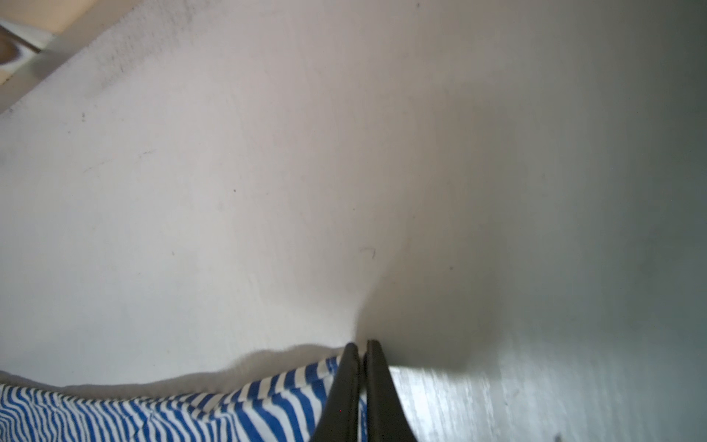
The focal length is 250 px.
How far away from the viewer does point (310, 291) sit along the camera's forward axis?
104 mm

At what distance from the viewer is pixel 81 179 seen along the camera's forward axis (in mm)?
140

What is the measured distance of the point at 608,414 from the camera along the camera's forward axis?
0.252 ft

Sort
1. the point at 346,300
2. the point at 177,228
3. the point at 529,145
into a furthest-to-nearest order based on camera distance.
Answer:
the point at 177,228
the point at 346,300
the point at 529,145

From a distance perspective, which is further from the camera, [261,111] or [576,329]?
[261,111]

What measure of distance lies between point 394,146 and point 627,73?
0.211ft

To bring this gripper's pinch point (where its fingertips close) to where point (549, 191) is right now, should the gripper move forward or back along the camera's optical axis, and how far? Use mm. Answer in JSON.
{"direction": "back", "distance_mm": 20}

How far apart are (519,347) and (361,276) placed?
0.06 metres

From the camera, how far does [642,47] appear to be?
64 mm

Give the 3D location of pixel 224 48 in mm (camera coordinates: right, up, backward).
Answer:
(-57, 65, -102)

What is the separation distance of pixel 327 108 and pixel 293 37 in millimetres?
29

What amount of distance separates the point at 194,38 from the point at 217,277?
10.0 centimetres

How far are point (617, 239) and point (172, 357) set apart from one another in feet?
0.65

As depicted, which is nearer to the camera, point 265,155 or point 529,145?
point 529,145

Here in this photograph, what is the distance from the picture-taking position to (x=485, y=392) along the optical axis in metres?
0.09

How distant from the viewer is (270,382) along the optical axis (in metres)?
0.11

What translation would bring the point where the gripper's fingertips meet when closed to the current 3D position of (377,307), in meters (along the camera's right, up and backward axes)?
(0.007, 0.017, -0.001)

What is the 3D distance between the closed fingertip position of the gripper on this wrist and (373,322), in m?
0.01

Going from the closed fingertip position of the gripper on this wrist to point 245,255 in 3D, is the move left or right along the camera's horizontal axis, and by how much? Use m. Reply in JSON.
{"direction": "left", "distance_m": 0.051}

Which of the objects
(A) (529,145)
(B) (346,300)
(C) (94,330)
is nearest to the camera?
(A) (529,145)

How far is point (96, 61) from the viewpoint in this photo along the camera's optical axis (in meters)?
0.13

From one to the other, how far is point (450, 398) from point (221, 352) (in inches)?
4.23

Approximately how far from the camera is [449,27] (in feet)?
0.25

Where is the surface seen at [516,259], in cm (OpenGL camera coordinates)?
(5.0, -1.3, -7.9)

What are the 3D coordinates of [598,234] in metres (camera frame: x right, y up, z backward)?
(0.069, -0.005, -0.072)

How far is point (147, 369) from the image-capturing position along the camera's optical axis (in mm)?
142

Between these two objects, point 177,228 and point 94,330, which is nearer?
point 177,228
